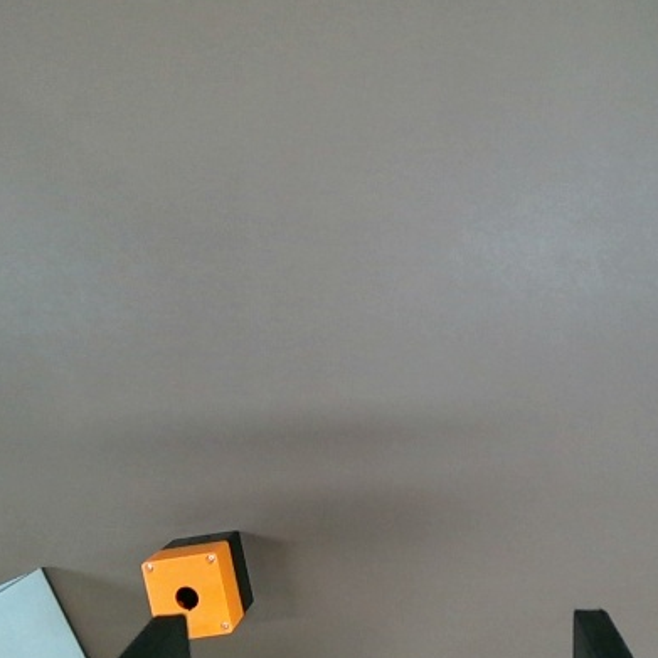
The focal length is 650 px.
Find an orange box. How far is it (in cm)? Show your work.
Pixel: (197, 576)
Edge pixels: (149, 597), (248, 577)
Size in pixels = sqrt((248 - 149)^2 + (597 - 577)^2) = 101 px
Real size: about 8.9 cm
Depth = focal length * real size / size in pixels = 650 * 8.9 / 101 = 57.3 cm
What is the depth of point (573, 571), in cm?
62.6
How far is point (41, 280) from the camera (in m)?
0.62
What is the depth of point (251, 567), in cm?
64.5
